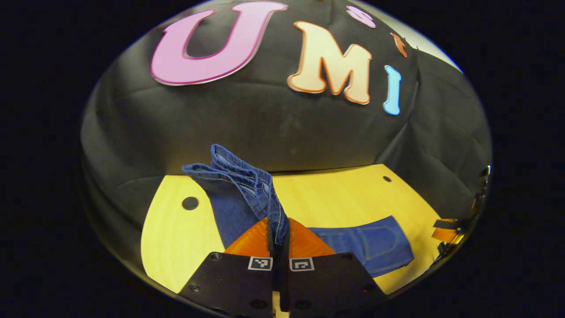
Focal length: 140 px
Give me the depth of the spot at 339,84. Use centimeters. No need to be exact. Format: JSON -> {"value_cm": 33}
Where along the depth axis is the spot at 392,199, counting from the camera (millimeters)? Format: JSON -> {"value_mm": 442}
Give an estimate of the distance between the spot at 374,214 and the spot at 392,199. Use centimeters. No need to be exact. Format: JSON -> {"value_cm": 16}
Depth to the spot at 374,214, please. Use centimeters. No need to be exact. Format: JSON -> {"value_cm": 38}
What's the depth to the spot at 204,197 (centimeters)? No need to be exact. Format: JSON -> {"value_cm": 36}
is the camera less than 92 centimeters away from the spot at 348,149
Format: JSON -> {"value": true}
